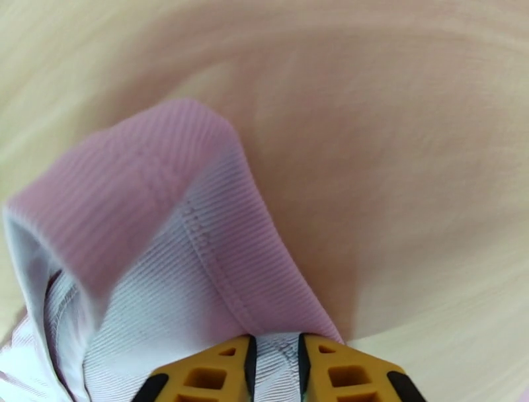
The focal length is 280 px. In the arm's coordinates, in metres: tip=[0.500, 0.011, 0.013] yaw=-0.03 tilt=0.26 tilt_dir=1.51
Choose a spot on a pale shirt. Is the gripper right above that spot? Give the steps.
Pale shirt: at (198, 264)
Spot straight below the gripper: (279, 346)
Offset right in the picture ~ -0.024 m
Offset up in the picture ~ 0.033 m
Picture right, in the arm's axes = (cos(yaw), sin(yaw)) = (cos(-0.03), sin(-0.03)) = (1.000, -0.030)
Picture up, in the arm's axes = (-sin(yaw), cos(yaw)) = (0.030, 1.000)
Move = offset right * picture right + offset up * picture up = -0.024 * (1.000, -0.030) + 0.033 * (0.030, 1.000) = (-0.023, 0.034) m
Target = tip + move = (0.500, 0.011) + (-0.023, 0.034) = (0.477, 0.045) m
Distance to move = sqrt((-0.023)**2 + 0.034**2) = 0.041 m
Lined up (within 0.02 m)? 0.041 >= 0.02, so no
